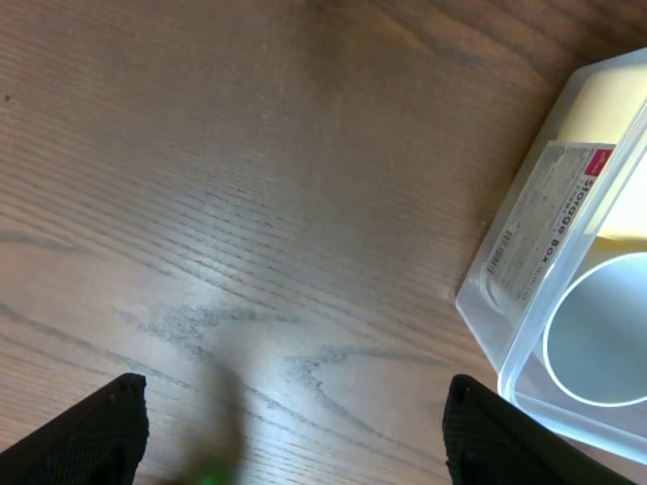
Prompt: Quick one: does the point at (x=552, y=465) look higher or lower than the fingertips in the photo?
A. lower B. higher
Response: A

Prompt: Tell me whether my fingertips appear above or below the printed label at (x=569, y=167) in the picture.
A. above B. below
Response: B

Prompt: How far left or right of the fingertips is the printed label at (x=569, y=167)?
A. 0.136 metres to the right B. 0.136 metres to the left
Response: A

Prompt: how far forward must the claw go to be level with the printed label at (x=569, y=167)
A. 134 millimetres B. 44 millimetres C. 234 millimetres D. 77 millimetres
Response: A

